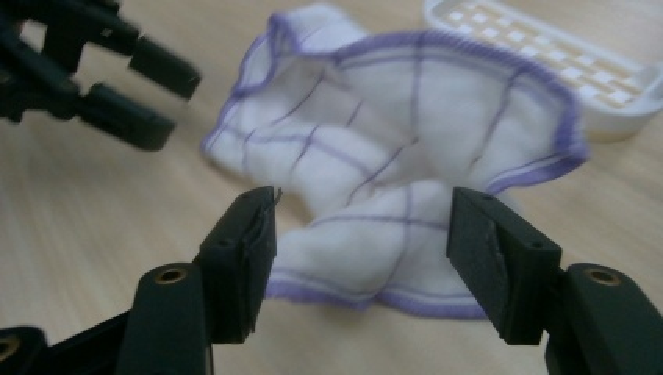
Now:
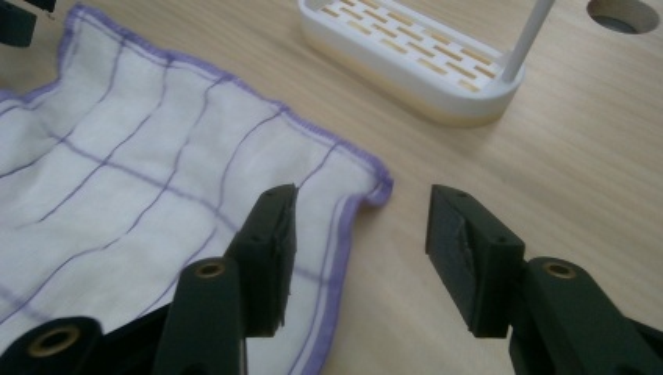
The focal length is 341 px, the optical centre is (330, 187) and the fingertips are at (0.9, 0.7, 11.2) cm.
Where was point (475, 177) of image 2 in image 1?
[618, 193]
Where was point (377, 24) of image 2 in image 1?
[501, 35]
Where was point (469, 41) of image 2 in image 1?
[602, 53]
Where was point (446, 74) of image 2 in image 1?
[580, 88]
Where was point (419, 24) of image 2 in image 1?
[546, 34]
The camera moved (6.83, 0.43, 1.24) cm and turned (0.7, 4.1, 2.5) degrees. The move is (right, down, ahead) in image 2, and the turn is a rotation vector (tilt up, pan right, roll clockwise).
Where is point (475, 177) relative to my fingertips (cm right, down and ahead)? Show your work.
In image 1: (618, 193)
Lens distortion: small
Without the rotation = (618, 193) rotated by (-0.7, -4.1, -2.5) degrees = (579, 185)
Disparity in x = 579 − 475 = 104 px
Pixels from centre = 579 − 330 = 249 px
Depth = (focal length × move right − pixels from centre × move ahead) ÷ disparity = (341 × 6.83 − 249 × 1.24) ÷ 104 = (2329.03 − 308.76) ÷ 104 = 2020.27 ÷ 104 = 19.4 cm
Right of the camera = (x − centre x) × depth ÷ focal length = (475 − 330) × 19.4 ÷ 341 = 8.2 cm
Down from the camera = (y − centre y) × depth ÷ focal length = (177 − 187) × 19.4 ÷ 341 = -0.6 cm
From the fingertips = (right, down, depth) − fingertips = (8.2, -0.6, 19.4) − (0.9, 0.7, 11.2) = (7.3, -1.3, 8.2) cm
Between the fingers? no
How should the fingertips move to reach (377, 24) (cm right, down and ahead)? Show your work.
In image 1: (501, 35)
Lens distortion: small
Without the rotation = (501, 35) rotated by (-0.7, -4.1, -2.5) degrees = (464, 38)
Disparity in x = 464 − 377 = 87 px
Pixels from centre = 464 − 330 = 134 px
Depth = (focal length × move right − pixels from centre × move ahead) ÷ disparity = (341 × 6.83 − 134 × 1.24) ÷ 87 = (2329.03 − 166.16) ÷ 87 = 2162.87 ÷ 87 = 24.9 cm
Right of the camera = (x − centre x) × depth ÷ focal length = (377 − 330) × 24.9 ÷ 341 = 3.4 cm
Down from the camera = (y − centre y) × depth ÷ focal length = (24 − 187) × 24.9 ÷ 341 = -11.9 cm
From the fingertips = (right, down, depth) − fingertips = (3.4, -11.9, 24.9) − (0.9, 0.7, 11.2) = (2.5, -12.6, 13.7) cm
Between the fingers? no
